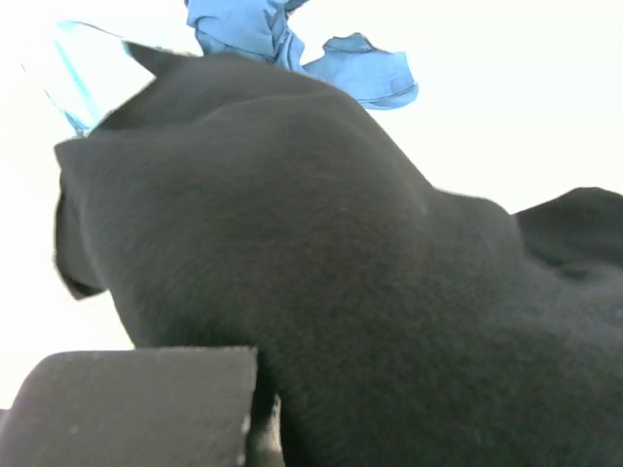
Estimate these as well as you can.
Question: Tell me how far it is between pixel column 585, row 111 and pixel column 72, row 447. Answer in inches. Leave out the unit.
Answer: 30

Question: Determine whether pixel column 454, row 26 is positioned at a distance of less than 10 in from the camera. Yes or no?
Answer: no

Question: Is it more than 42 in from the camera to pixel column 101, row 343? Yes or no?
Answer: no

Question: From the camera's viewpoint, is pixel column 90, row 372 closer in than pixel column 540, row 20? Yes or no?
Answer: yes

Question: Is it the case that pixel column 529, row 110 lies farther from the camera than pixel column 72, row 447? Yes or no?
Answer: yes

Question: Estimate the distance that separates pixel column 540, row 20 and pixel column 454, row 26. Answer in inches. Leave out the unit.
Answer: 6

